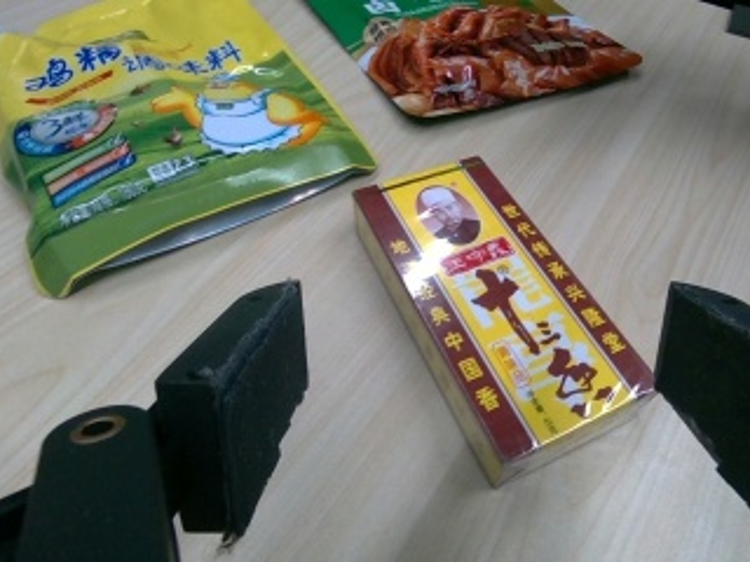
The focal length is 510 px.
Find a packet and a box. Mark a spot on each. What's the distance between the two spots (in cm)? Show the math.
Packet: pixel (167, 129), depth ≈ 21.7 cm
Box: pixel (542, 375), depth ≈ 15.7 cm
Gap across the image ≈ 17.5 cm
Depth gap = 21.7 - 15.7 = 6.0 cm
Straight-line distance = √(gap across the image² + depth gap²) = √(17.5² + 6.0²) = 18.5 cm
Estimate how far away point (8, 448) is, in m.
0.156
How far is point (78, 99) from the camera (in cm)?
23.3
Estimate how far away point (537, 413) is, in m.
0.149
